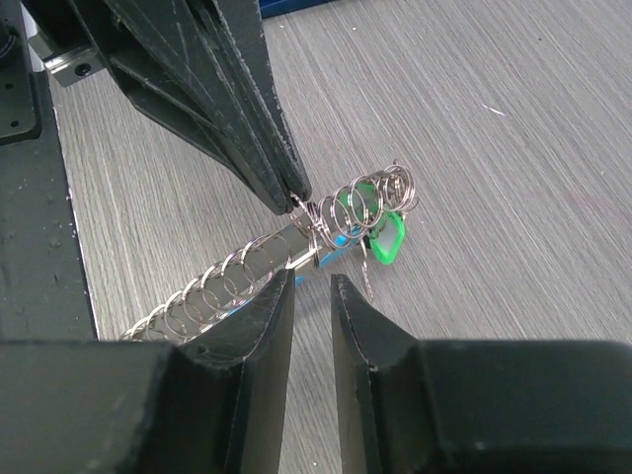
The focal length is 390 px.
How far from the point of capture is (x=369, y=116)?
1.136 feet

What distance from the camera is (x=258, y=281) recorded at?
0.569 ft

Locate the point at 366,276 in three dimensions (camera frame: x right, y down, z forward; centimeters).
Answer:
(3.7, 2.9, 28.8)

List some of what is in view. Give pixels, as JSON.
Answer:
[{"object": "green-tagged key", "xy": [385, 242]}]

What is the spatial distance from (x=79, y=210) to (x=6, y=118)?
10.2cm

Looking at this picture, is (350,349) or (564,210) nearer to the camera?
(350,349)

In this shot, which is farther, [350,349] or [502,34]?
[502,34]

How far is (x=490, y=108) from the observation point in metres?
0.363

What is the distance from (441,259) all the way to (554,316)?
3.69 inches

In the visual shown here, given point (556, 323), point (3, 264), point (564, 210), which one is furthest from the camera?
point (564, 210)

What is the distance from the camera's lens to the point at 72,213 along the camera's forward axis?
0.939ft

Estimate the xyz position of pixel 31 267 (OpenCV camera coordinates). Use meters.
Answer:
(-0.200, 0.021, 0.267)

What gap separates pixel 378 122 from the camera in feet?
1.129

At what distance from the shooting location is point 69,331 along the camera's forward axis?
25.5cm

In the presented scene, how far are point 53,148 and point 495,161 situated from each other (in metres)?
0.369

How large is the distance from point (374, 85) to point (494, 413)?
36.7 cm

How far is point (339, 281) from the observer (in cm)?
13.1

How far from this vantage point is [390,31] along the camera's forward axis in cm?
39.0
